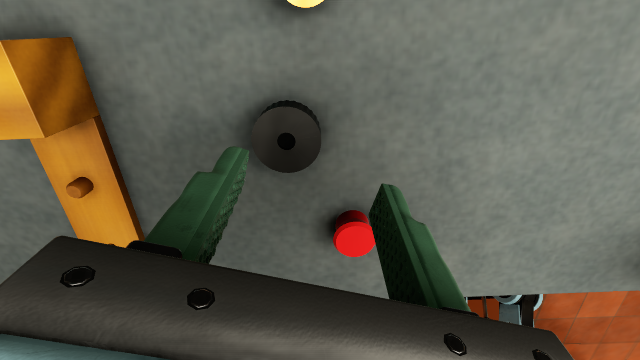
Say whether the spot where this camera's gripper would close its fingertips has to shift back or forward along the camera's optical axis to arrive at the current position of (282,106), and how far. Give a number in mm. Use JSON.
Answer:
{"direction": "forward", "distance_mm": 45}

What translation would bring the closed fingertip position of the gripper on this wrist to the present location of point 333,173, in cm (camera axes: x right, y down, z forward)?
(1.4, -0.7, 8.8)

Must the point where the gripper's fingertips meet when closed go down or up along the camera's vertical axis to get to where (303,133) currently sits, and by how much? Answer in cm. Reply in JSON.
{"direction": "up", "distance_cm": 3.3}

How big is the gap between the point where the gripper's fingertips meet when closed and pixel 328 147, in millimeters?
83

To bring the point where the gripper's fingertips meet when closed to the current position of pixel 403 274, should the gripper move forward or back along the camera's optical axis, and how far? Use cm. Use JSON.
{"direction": "back", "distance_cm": 4.6}

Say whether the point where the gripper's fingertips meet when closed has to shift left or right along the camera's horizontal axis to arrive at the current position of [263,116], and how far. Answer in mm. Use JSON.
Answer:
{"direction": "left", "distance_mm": 33}

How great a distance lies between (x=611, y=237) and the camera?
0.890 feet

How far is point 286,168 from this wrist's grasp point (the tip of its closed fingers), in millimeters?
68

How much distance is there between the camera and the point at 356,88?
0.694 ft

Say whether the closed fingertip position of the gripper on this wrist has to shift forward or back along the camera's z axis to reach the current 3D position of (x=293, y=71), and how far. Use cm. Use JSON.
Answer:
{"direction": "forward", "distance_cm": 5.3}

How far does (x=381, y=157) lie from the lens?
0.770 ft

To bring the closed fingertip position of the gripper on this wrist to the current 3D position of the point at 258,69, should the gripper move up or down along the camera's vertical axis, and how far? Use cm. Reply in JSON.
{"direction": "up", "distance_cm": 7.5}

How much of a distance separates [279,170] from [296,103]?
0.048m

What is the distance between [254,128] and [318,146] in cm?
4.4

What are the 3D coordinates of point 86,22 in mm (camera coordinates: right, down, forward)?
(-145, -98, 192)

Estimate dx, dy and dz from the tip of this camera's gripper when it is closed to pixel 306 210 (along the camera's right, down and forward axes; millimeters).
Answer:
(-7, 23, 103)

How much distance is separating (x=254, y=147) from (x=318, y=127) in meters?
0.046

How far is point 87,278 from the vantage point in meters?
0.053

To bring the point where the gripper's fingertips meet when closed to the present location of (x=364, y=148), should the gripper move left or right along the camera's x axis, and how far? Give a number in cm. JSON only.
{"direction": "right", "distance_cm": 3.7}

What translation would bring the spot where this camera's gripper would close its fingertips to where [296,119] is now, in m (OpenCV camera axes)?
(-0.012, -0.041, 0.049)
